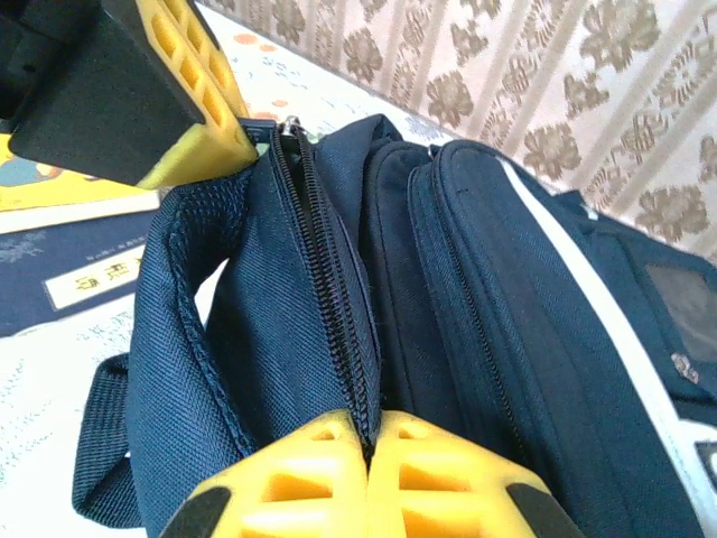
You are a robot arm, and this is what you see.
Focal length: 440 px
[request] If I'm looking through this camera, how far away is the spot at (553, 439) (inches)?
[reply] Maybe 4.6 inches.
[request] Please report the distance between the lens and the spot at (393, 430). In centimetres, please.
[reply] 8.1 centimetres from the camera.
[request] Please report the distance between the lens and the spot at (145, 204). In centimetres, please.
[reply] That's 37.6 centimetres.
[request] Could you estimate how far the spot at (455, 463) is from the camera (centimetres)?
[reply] The camera is 7.0 centimetres from the spot at (455, 463).
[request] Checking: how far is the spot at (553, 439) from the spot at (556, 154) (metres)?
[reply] Looks like 0.460 metres.
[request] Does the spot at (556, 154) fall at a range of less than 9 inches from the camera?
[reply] Nope
